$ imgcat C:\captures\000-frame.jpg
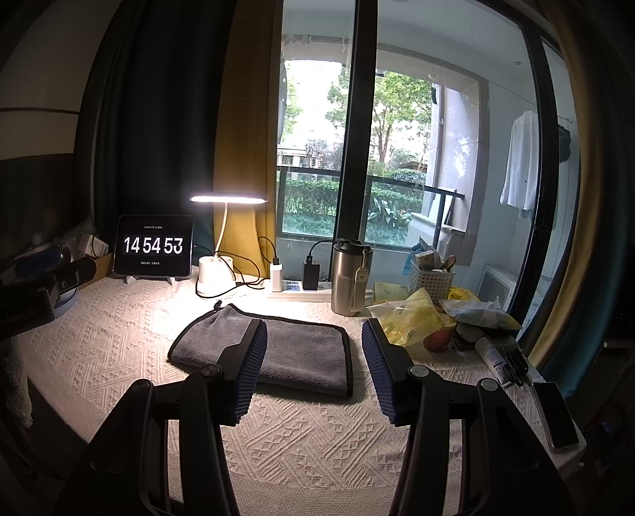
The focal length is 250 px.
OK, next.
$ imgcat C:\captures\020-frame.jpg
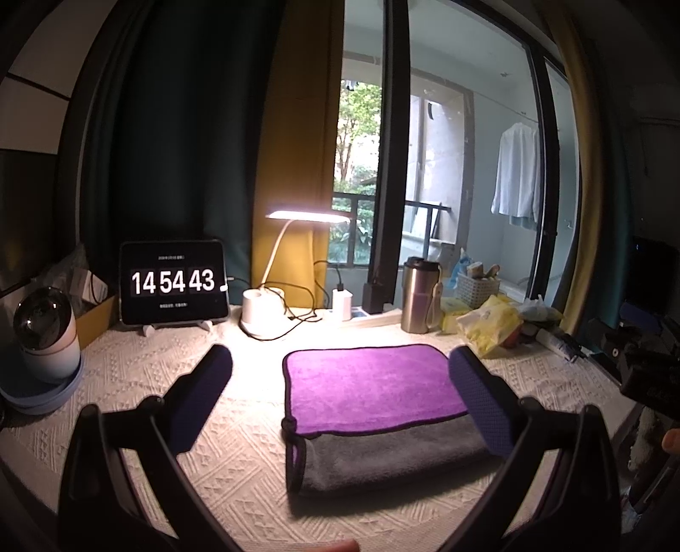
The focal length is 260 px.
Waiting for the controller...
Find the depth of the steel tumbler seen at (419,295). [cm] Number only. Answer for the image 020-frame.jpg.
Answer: 54.2
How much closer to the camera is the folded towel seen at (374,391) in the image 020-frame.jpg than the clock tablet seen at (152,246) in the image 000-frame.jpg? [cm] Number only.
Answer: 22.7
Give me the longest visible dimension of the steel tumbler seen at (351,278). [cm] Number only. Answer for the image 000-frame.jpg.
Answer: 17.3
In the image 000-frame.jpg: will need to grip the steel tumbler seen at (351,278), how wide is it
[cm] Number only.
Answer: 7.9
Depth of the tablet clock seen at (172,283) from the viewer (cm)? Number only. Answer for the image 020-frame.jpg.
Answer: 47.3
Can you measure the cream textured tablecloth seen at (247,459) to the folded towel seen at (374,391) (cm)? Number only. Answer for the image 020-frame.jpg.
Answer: 20.8
